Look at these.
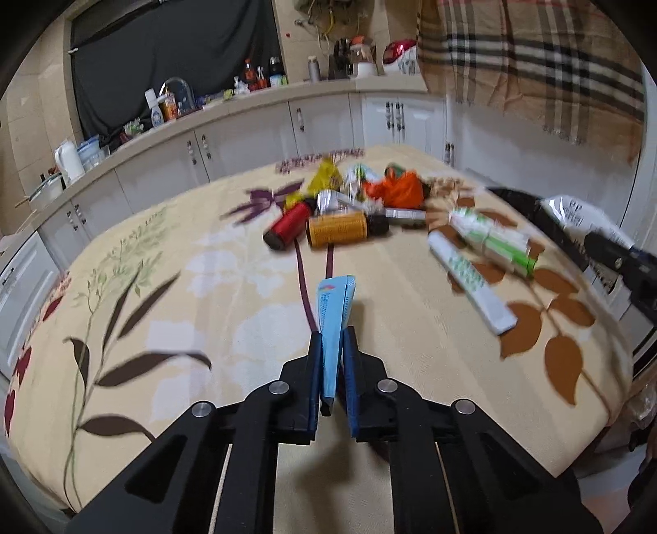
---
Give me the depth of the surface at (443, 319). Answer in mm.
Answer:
146
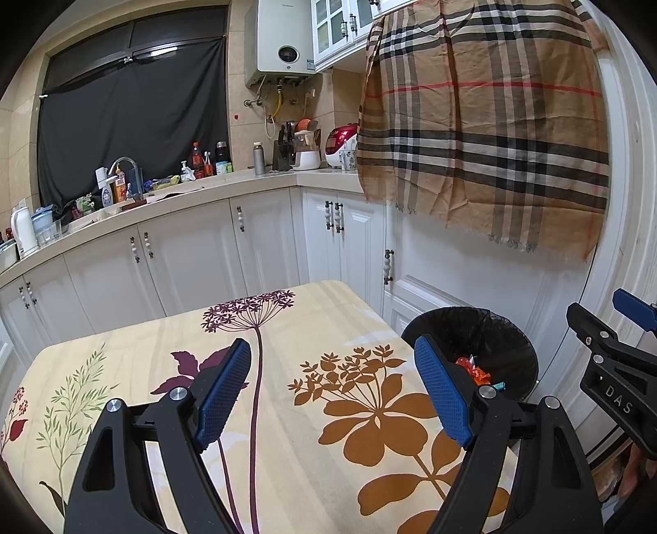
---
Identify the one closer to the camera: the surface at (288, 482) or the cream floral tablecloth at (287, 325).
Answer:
surface at (288, 482)
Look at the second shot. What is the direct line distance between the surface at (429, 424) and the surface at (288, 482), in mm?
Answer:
145
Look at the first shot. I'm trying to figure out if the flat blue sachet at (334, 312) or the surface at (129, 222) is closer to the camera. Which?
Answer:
flat blue sachet at (334, 312)
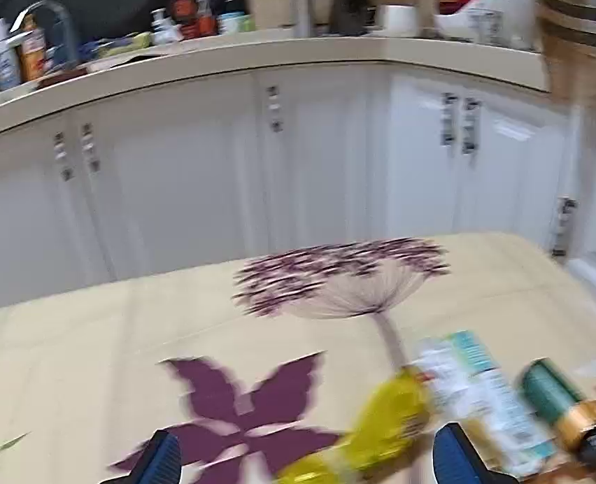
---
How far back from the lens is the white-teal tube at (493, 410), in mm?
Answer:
188
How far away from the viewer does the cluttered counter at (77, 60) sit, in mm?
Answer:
1181
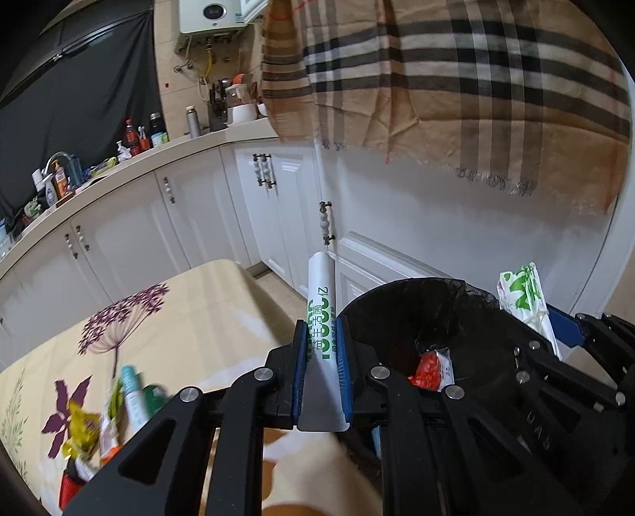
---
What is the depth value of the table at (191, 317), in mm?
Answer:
224
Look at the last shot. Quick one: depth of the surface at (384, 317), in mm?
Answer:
336
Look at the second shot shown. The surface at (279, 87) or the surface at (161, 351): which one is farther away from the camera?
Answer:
surface at (279, 87)
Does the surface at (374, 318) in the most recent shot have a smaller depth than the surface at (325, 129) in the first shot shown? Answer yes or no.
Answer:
Yes
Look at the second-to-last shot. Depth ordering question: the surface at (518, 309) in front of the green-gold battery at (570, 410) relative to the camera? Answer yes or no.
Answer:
No
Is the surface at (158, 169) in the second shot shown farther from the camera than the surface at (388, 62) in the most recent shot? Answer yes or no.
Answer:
Yes
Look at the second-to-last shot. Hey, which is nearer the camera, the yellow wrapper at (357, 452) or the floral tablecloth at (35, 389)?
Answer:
yellow wrapper
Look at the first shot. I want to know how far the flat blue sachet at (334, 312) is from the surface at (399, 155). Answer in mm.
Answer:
367
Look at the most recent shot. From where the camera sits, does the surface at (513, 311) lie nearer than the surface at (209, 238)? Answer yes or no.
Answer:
Yes
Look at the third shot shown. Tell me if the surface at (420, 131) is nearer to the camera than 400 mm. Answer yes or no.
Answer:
No
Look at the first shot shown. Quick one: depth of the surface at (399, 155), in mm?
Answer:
389
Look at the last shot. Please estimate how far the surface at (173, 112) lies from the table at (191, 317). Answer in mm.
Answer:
1463
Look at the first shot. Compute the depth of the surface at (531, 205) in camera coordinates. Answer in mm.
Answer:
406
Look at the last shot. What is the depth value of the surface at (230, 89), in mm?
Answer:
923
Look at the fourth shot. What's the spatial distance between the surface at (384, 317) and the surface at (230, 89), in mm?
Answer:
1254
